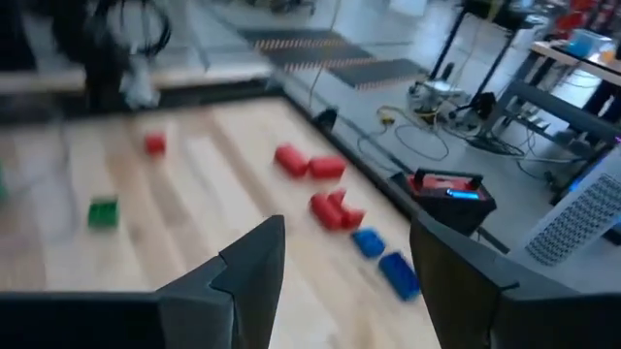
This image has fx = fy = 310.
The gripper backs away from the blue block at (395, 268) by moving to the left.
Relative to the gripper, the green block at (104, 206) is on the left.
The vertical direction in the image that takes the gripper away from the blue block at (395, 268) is up.
